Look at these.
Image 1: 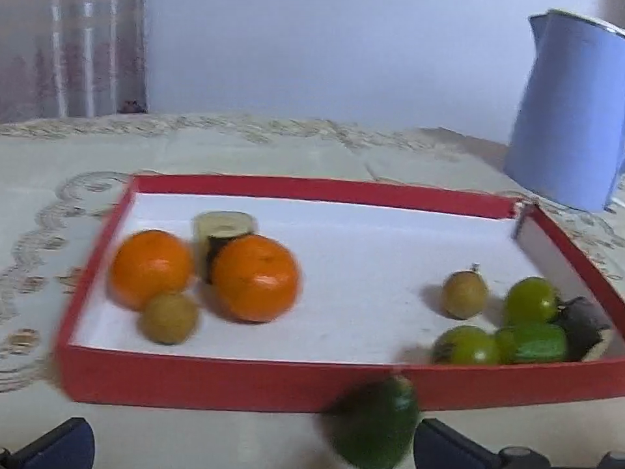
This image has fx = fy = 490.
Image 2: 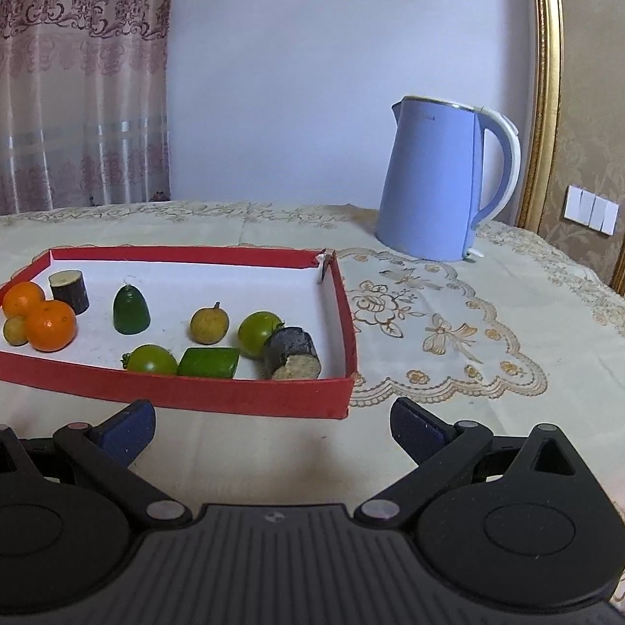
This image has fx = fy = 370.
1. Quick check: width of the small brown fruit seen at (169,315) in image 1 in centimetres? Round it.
3 centimetres
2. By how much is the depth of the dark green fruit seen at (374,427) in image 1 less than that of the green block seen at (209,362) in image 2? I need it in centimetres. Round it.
4 centimetres
